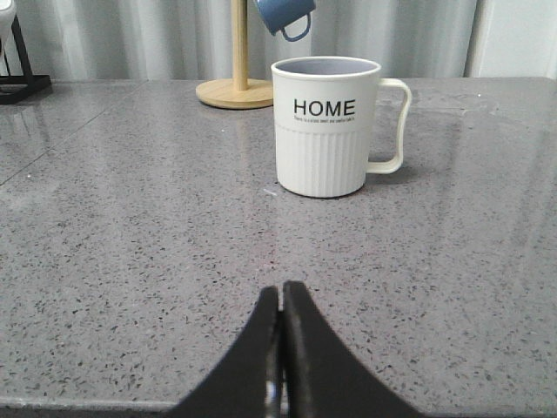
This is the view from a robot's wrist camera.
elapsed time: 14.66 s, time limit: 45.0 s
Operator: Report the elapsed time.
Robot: The elapsed time is 14.66 s.
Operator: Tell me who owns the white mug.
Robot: The photo doesn't show who owns the white mug.
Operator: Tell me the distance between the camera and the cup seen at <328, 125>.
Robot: 31.4 cm, roughly.
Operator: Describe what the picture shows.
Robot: A white mug with HOME printed on it stands on a speckled grey countertop, with a blue cup hanging from a wooden stand behind it and a dark gripper at the bottom edge.
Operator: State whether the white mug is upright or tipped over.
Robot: Upright
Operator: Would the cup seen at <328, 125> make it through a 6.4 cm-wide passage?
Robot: Nope.
